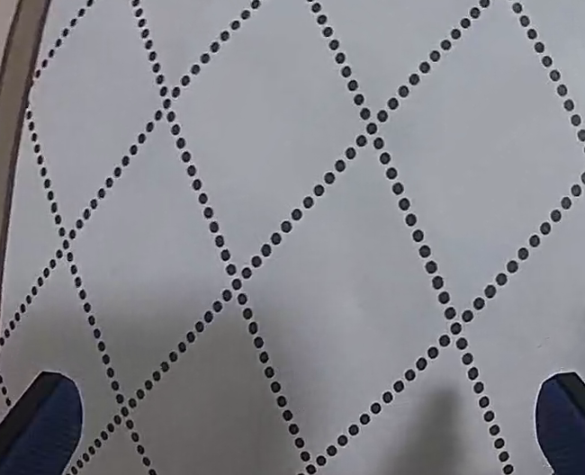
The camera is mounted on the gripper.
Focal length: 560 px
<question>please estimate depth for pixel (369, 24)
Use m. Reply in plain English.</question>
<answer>From the lens, pixel (369, 24) is about 0.160m away.</answer>
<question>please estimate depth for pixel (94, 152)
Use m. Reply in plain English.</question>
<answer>From the lens, pixel (94, 152) is about 0.185m away.</answer>
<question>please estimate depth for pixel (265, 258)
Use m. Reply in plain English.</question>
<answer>From the lens, pixel (265, 258) is about 0.169m away.</answer>
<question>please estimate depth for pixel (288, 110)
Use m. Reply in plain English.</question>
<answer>From the lens, pixel (288, 110) is about 0.167m away.</answer>
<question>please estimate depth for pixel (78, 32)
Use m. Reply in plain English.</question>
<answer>From the lens, pixel (78, 32) is about 0.188m away.</answer>
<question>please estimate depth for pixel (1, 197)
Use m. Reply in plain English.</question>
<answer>From the lens, pixel (1, 197) is about 0.198m away.</answer>
